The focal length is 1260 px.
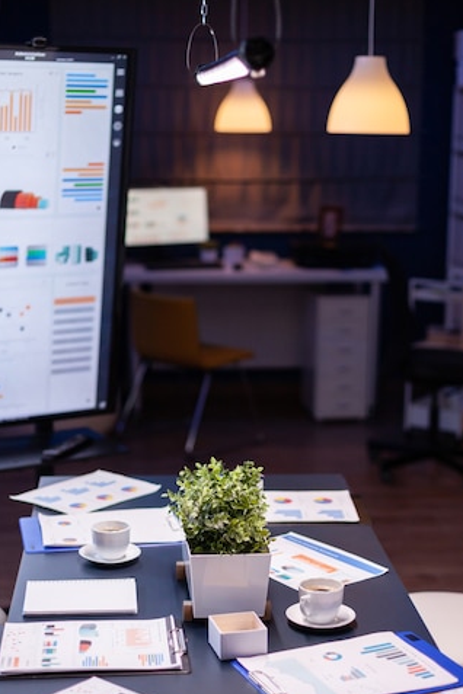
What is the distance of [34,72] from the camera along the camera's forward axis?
370 cm

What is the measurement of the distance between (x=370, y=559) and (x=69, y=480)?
0.93m

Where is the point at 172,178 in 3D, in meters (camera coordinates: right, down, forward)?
(-0.37, -1.07, 7.99)

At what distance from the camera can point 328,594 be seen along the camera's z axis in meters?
2.39

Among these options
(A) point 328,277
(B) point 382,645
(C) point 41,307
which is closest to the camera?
(B) point 382,645

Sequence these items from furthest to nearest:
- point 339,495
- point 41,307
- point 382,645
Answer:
point 41,307
point 339,495
point 382,645

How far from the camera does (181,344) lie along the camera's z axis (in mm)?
6472

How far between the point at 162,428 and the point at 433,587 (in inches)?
106

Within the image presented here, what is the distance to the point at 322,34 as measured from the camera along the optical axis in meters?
7.82

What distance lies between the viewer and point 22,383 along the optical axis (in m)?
3.89

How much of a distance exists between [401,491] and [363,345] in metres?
1.48

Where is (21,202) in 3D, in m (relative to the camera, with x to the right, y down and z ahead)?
(-0.62, -0.43, 3.75)

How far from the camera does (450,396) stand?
6829mm

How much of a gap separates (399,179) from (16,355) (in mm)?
4701

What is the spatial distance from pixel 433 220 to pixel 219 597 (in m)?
6.10

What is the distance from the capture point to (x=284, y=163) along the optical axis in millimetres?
8007

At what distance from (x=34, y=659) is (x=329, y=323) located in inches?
200

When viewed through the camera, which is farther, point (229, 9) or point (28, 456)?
point (229, 9)

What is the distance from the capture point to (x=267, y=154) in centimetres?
798

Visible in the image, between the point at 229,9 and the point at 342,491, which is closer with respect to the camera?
the point at 342,491

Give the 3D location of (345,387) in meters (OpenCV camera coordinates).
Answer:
(0.65, 0.23, 7.21)

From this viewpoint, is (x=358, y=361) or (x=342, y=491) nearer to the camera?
(x=342, y=491)

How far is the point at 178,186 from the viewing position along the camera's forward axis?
768 cm
